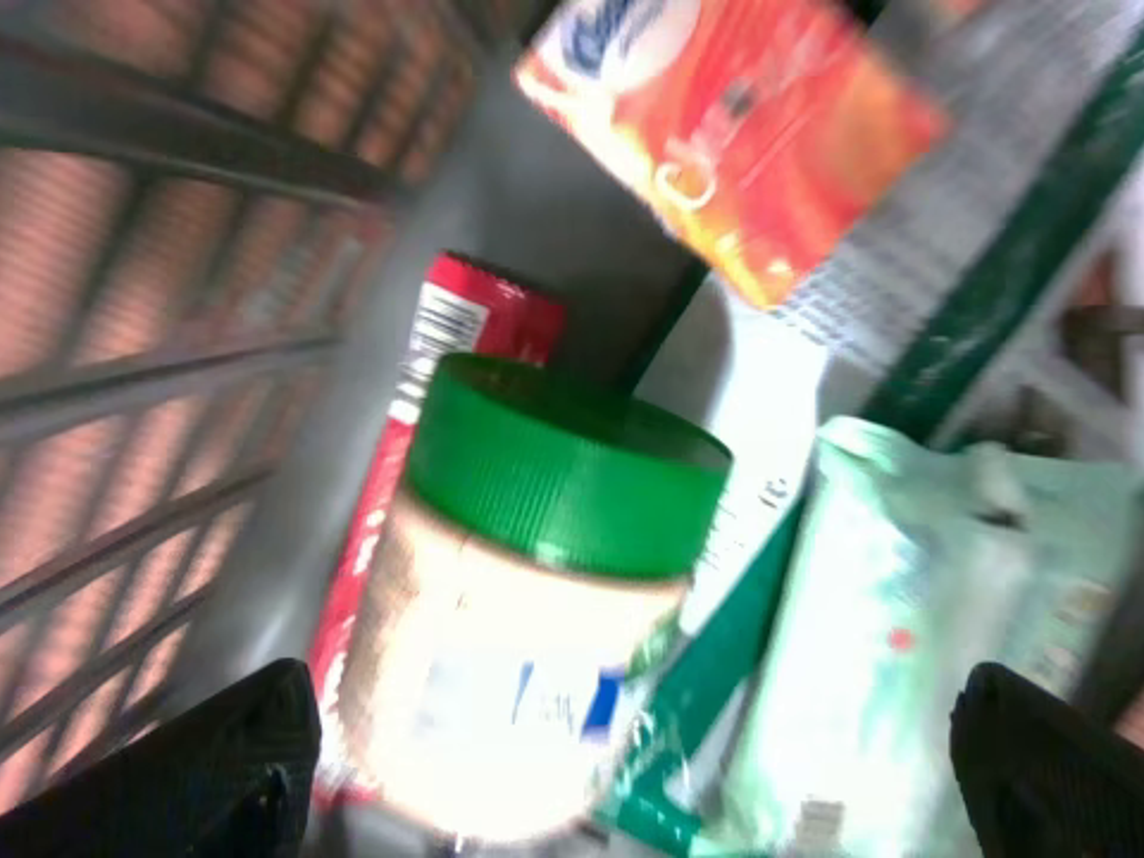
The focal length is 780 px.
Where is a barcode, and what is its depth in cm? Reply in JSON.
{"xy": [451, 318], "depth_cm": 18.4}
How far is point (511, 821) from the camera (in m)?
0.15
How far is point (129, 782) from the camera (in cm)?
6.3
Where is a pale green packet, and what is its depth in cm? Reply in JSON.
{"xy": [961, 551], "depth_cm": 17.7}
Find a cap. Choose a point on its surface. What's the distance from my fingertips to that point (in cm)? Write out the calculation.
Where the fingertips would meet: pixel (623, 704), depth: about 9.5 cm
Cap: pixel (558, 465), depth: about 13.5 cm
Forward = object depth - fingertip depth = 13.5 - 9.5 = 4.0 cm
Right of the fingertips: about -1.2 cm
Down from the fingertips: about -2.8 cm
Distance = sqrt(forward^2 + right^2 + down^2) = sqrt(4.0^2 + (-1.2)^2 + (-2.8)^2) = 5.0 cm
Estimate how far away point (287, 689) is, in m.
0.09
